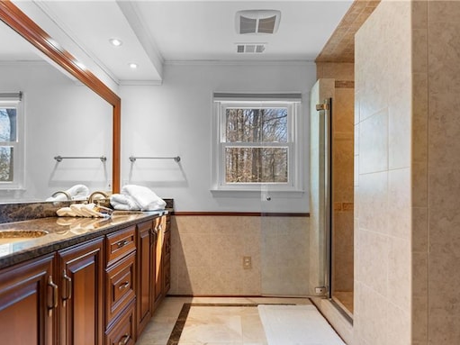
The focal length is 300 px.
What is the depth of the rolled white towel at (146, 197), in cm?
260.9
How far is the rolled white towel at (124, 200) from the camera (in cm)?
256.1
